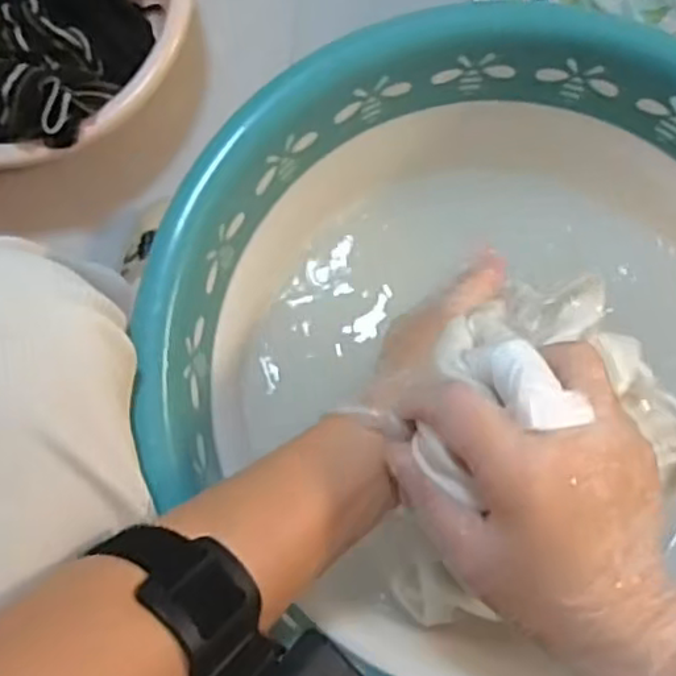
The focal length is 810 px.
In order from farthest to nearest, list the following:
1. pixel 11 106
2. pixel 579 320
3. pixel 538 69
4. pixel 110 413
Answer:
1. pixel 11 106
2. pixel 538 69
3. pixel 579 320
4. pixel 110 413

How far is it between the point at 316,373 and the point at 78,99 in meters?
0.336

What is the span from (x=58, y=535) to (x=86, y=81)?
0.467m

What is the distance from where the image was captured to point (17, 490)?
0.929 feet

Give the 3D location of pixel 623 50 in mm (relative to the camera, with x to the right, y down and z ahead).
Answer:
(149, -149, 415)

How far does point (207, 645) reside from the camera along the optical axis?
0.275 meters

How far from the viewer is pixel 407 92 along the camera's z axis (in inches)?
17.00

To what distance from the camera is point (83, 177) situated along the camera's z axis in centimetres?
82.3

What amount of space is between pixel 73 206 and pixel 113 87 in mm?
186

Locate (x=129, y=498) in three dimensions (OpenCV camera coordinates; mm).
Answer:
(-79, 61, 316)

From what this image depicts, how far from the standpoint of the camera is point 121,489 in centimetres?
31.3

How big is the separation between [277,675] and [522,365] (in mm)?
143

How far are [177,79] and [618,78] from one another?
508 mm

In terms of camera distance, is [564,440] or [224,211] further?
[224,211]

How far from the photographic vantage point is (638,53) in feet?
1.358

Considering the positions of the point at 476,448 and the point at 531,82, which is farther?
the point at 531,82

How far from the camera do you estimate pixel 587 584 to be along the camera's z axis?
29.0cm

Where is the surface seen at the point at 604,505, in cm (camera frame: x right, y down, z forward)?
(9.8, 6.1, 29.5)

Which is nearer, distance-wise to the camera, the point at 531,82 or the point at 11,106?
the point at 531,82

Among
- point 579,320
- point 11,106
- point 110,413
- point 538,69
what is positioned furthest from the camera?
point 11,106

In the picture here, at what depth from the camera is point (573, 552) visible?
29.0 centimetres

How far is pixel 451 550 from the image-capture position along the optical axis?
0.317 meters
